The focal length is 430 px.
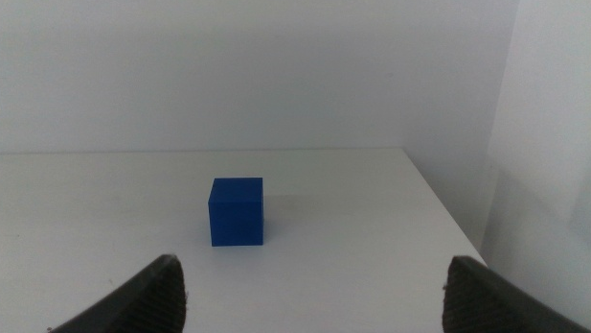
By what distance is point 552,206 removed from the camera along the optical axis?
524 mm

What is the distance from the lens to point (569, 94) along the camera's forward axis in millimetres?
492

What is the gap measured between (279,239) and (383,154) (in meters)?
0.271

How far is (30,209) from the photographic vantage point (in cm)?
48.7

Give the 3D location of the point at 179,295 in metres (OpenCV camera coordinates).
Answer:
(-0.030, 0.033, 0.112)

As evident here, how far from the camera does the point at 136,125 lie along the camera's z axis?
63.3 centimetres

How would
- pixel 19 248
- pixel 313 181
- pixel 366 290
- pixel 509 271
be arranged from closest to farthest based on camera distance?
pixel 366 290 → pixel 19 248 → pixel 313 181 → pixel 509 271

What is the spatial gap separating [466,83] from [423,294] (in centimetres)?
38.4

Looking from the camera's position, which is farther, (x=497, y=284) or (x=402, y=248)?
(x=402, y=248)

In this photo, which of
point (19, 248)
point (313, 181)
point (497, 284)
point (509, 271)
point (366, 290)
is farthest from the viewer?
point (509, 271)

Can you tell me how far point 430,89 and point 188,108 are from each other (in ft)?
1.162

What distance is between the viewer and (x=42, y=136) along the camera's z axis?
0.633m

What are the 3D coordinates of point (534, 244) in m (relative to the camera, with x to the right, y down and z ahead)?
(0.306, 0.100, 0.563)

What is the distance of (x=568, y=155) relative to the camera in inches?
19.49

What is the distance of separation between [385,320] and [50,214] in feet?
1.236

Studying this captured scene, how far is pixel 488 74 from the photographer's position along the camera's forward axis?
2.083 feet

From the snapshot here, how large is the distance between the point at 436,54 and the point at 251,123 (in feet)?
0.922

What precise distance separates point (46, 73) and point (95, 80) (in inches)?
2.59

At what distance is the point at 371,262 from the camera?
15.84 inches

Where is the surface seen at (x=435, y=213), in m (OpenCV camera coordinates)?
(0.156, 0.053, 0.488)

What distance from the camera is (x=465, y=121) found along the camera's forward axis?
662 millimetres

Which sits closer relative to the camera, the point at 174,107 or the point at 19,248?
the point at 19,248

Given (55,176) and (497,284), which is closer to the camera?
(497,284)
